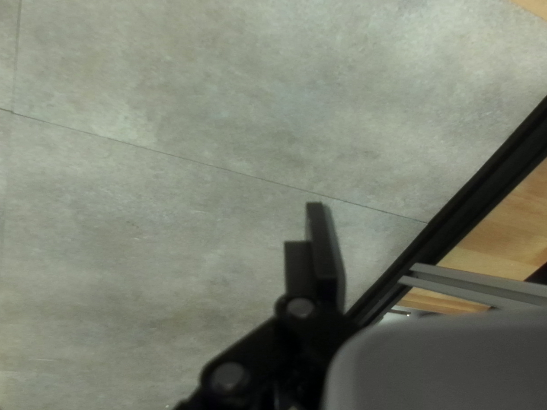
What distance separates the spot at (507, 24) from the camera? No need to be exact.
Estimated at 26 centimetres.
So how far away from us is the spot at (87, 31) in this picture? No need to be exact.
I'd say 25 centimetres.
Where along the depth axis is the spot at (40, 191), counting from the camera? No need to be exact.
The spot at (40, 191) sits about 32 centimetres away.
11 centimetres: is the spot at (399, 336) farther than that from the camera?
Nope.
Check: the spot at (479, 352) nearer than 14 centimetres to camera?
Yep.
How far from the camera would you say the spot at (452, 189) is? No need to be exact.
Looks like 35 centimetres.
